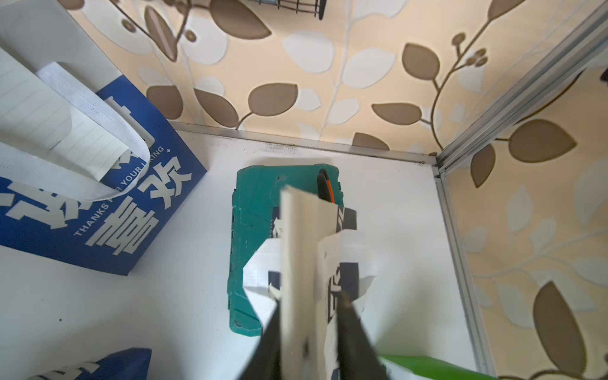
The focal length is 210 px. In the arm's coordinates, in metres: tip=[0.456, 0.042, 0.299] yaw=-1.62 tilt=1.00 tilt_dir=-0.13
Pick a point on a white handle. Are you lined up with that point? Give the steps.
White handle: pixel (60, 177)
Going straight down, the gripper lands at: (310, 307)
Error right in the picture ≈ -0.251 m
Error up in the picture ≈ 0.113 m
Picture right, in the arm's axes = (cos(yaw), sin(yaw)) = (cos(-1.62), sin(-1.62)) = (-0.049, -0.999)
Picture up, in the arm's axes = (-sin(yaw), cos(yaw)) = (0.999, -0.049)
Move = error right · picture right + error up · picture up = -0.251 · (-0.049, -0.999) + 0.113 · (0.999, -0.049) = (0.125, 0.245) m
New position = tip + move = (0.456, 0.042) + (0.125, 0.245) = (0.581, 0.287) m
Length of the move = √(0.125² + 0.245²) = 0.275 m
Lined up (within 0.02 m)? 0.275 ≥ 0.02, so no
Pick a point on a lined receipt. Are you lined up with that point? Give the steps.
Lined receipt: pixel (74, 152)
Going straight down, the gripper lands at: (310, 307)
Error right in the picture ≈ -0.246 m
Error up in the picture ≈ 0.139 m
Picture right, in the arm's axes = (cos(yaw), sin(yaw)) = (cos(-1.62), sin(-1.62)) = (-0.049, -0.999)
Picture up, in the arm's axes = (-sin(yaw), cos(yaw)) = (0.999, -0.049)
Move = error right · picture right + error up · picture up = -0.246 · (-0.049, -0.999) + 0.139 · (0.999, -0.049) = (0.151, 0.239) m
New position = tip + move = (0.456, 0.042) + (0.151, 0.239) = (0.607, 0.281) m
Length of the move = √(0.151² + 0.239²) = 0.283 m
Lined up (within 0.02 m)? 0.283 ≥ 0.02, so no
